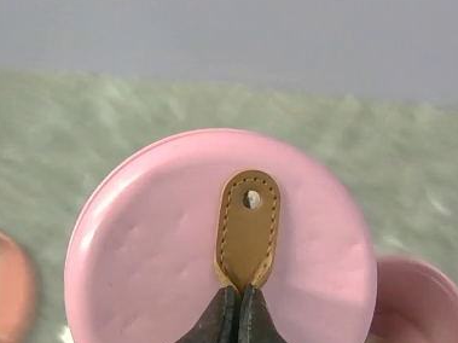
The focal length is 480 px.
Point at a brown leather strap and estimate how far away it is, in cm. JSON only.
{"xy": [249, 219], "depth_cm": 15.0}
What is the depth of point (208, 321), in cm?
11.3
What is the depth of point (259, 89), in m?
0.647
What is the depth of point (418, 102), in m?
0.594
